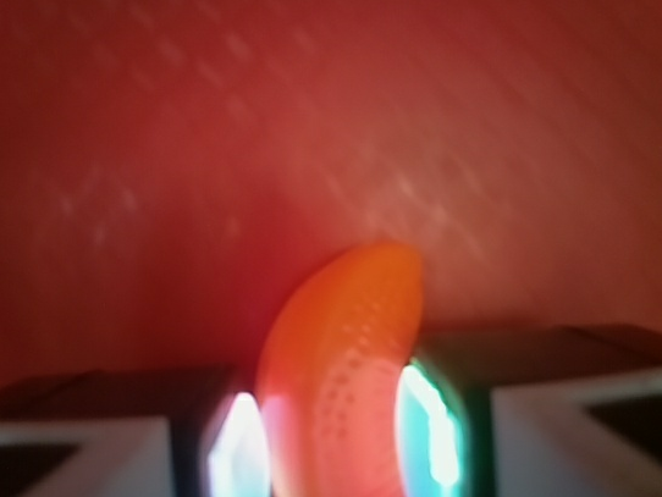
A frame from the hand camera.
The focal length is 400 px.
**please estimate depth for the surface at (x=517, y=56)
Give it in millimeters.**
Estimated at 72 mm.

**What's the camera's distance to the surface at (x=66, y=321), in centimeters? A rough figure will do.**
The camera is 7 cm from the surface at (x=66, y=321).

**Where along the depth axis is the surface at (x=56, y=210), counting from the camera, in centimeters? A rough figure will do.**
It's roughly 7 cm from the lens.

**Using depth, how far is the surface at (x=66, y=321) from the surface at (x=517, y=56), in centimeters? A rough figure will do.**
roughly 10 cm

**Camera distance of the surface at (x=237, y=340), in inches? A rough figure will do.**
Looks like 3 in.

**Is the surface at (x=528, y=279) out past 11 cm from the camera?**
nope

